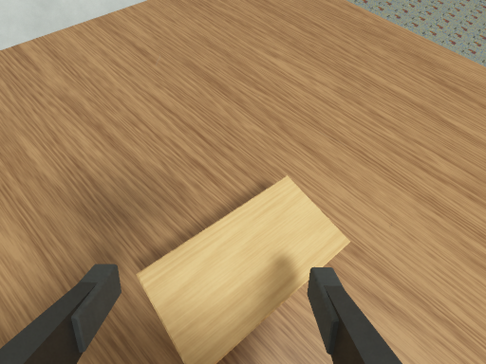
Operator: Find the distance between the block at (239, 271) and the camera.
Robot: 14.0 cm, roughly.
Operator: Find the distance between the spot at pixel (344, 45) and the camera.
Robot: 32.7 cm, roughly.
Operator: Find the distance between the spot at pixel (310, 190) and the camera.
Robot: 20.8 cm, roughly.
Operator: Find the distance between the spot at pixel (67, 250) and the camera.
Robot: 16.6 cm, roughly.
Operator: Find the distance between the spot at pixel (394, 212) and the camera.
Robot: 20.5 cm, roughly.
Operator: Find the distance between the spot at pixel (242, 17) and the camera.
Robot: 33.8 cm, roughly.
